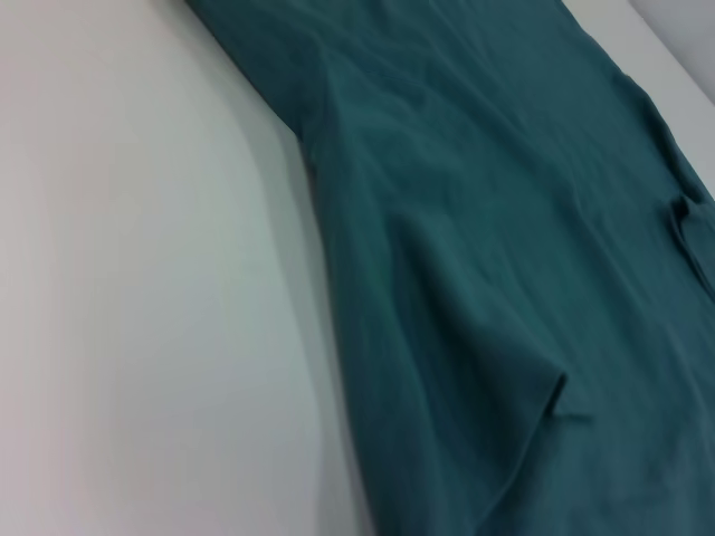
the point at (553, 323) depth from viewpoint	12.6 inches
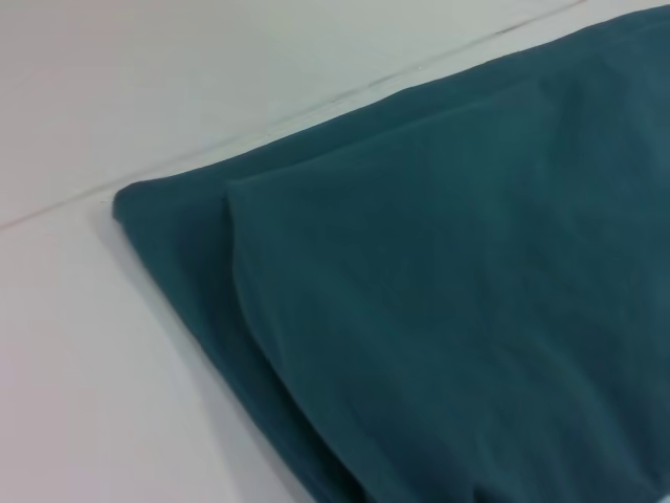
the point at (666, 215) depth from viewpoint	12.1 inches
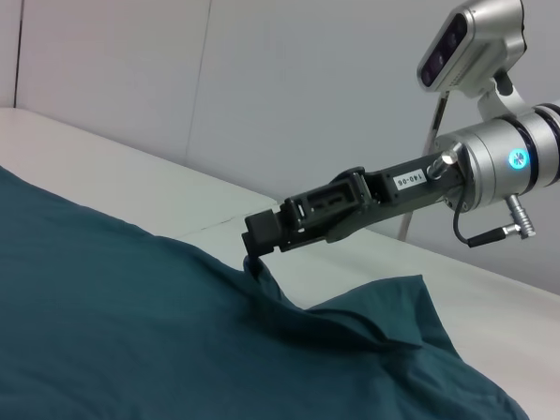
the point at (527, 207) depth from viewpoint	28.8 inches
